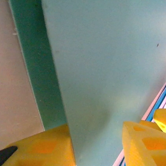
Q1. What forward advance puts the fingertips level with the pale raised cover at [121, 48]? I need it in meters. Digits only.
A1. 0.03

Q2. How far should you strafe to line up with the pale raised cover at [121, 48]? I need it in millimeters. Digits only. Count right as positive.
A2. +13

